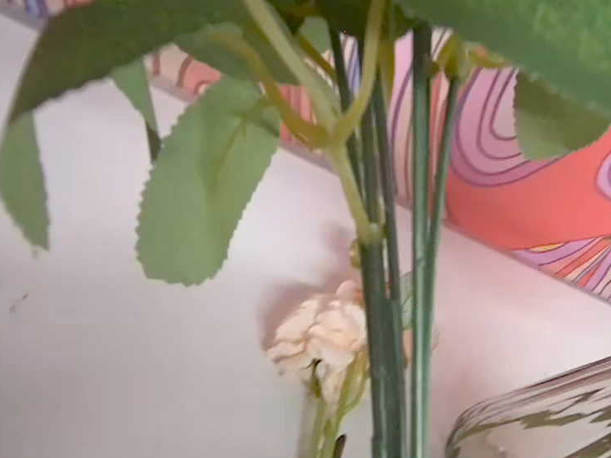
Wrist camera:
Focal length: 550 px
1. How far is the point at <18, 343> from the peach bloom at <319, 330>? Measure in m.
0.153 meters
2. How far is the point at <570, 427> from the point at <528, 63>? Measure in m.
0.335 meters
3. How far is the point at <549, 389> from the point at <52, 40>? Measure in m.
0.358 meters
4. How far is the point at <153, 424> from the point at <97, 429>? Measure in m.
0.026 meters
